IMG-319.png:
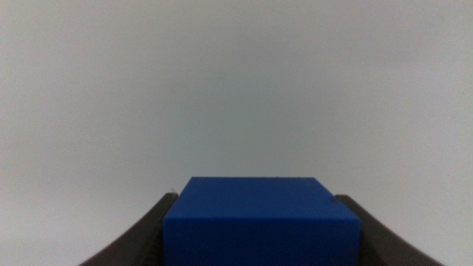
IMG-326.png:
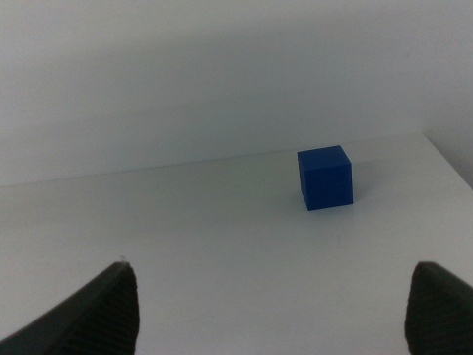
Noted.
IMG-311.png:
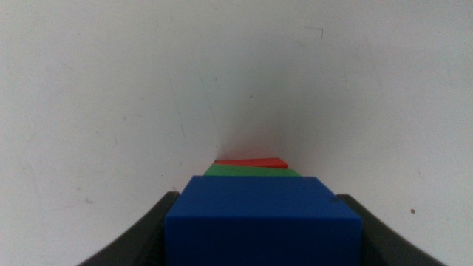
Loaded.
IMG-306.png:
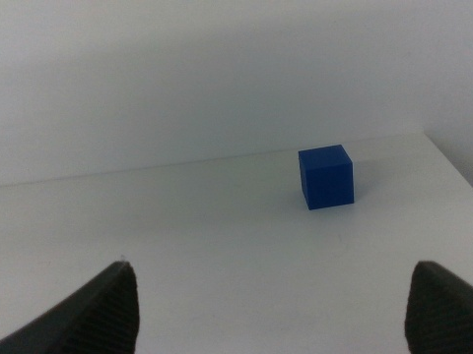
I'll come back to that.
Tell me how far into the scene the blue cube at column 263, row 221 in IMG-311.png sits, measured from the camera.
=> 0.098 m
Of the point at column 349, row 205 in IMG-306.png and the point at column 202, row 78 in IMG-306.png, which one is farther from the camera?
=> The point at column 202, row 78 in IMG-306.png
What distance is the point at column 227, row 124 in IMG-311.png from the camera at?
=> 0.261 m
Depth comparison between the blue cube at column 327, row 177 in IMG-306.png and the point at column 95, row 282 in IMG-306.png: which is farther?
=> The blue cube at column 327, row 177 in IMG-306.png
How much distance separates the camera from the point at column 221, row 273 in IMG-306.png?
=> 0.421 m
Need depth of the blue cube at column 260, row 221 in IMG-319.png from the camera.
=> 0.100 m
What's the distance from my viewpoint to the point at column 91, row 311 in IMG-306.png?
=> 0.091 m
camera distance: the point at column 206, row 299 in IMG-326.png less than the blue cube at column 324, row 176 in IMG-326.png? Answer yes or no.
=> Yes
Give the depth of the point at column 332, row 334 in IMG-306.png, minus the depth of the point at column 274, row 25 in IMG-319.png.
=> 0.052 m
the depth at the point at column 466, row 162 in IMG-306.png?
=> 0.654 m
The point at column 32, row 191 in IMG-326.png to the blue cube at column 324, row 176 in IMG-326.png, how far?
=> 0.424 m
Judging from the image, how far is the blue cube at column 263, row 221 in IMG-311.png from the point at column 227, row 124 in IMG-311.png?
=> 0.167 m
